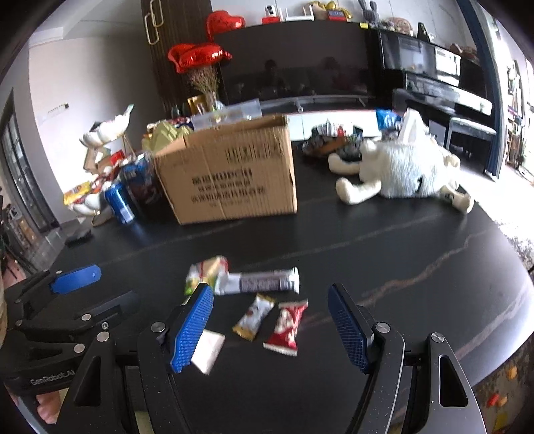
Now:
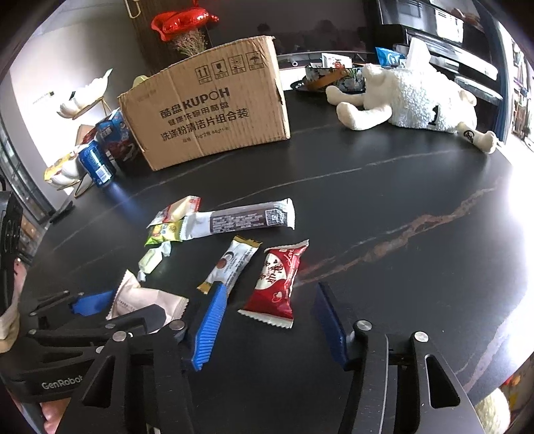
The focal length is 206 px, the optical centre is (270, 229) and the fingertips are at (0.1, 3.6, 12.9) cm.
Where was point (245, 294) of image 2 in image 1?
[266, 334]
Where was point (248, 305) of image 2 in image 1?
[268, 341]
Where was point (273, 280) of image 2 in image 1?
[285, 326]
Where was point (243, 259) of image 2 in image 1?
[264, 312]
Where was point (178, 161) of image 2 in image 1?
[203, 220]
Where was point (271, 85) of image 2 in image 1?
[286, 172]
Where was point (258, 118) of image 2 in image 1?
[273, 195]
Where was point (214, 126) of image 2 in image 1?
[237, 198]
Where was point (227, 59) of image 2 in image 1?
[252, 145]
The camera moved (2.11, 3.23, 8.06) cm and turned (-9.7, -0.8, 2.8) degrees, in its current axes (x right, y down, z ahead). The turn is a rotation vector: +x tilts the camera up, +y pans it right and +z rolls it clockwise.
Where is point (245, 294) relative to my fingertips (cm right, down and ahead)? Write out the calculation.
Match in image 1: (266, 334)
Lens distortion: small
Without the rotation = (266, 334) rotated by (9.7, 0.8, -2.8) degrees = (273, 293)
Disparity in x = 273 - 245 = 28 px
Pixels from centre = 273 - 270 = 3 px
Depth = (focal length * move right - pixels from centre * move ahead) / disparity = (206 * 2.11 - 3 * 8.06) / 28 = (434.66 - 24.18) / 28 = 410.48 / 28 = 14.7 cm
Right of the camera: about -1.8 cm
Down from the camera: about 4.8 cm
Offset = (right, down, depth) - fingertips = (-1.8, 4.8, 14.7) - (0.1, 3.6, 12.9) = (-1.9, 1.2, 1.8) cm
Would the fingertips close on that exact spot? maybe
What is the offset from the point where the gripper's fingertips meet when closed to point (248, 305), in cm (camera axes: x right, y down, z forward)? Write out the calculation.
Match in image 1: (268, 341)
Lens distortion: too large to triangulate
Depth: about 12.8 cm
Right of the camera: about -1.4 cm
Down from the camera: about 5.0 cm
Offset = (right, down, depth) - fingertips = (-1.4, 5.0, 12.8) - (0.1, 3.6, 12.9) = (-1.5, 1.4, -0.1) cm
Would the fingertips close on that exact spot? maybe
